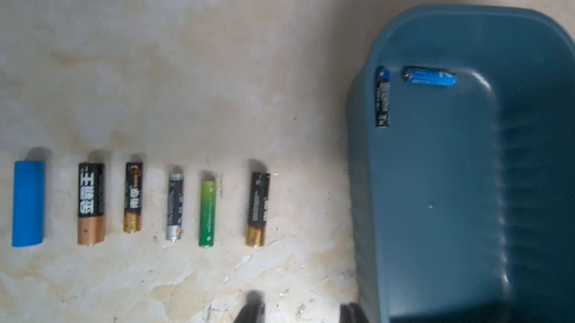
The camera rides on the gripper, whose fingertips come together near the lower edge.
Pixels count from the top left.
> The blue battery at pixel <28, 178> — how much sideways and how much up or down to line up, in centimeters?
16.9 centimetres to the left, 0.1 centimetres up.
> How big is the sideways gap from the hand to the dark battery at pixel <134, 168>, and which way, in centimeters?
11.3 centimetres to the left.
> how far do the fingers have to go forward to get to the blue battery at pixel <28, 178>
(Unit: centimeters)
8.4 centimetres.
